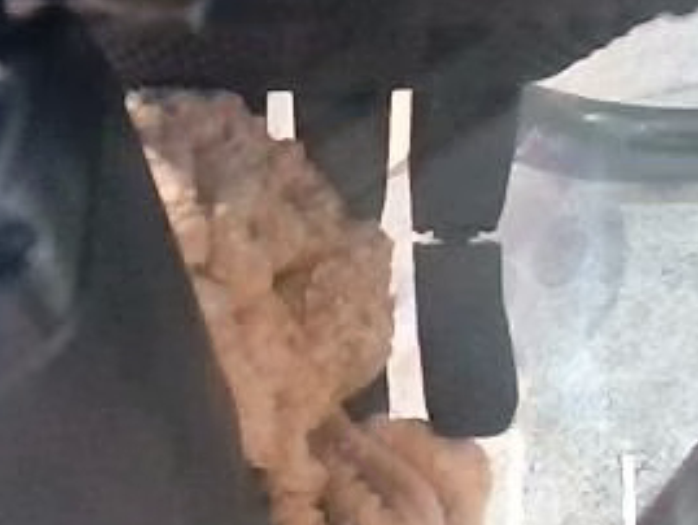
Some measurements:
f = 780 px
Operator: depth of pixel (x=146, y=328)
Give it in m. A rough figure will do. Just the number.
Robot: 0.06
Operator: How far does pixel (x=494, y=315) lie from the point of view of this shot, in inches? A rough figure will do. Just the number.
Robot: 5
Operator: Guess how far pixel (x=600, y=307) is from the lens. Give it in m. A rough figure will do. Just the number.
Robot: 0.76
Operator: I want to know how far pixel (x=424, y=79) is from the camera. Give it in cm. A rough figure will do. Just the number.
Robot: 8
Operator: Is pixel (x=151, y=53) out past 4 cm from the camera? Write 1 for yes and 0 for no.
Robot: 1
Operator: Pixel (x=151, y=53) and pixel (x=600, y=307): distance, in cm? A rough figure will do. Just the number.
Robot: 74
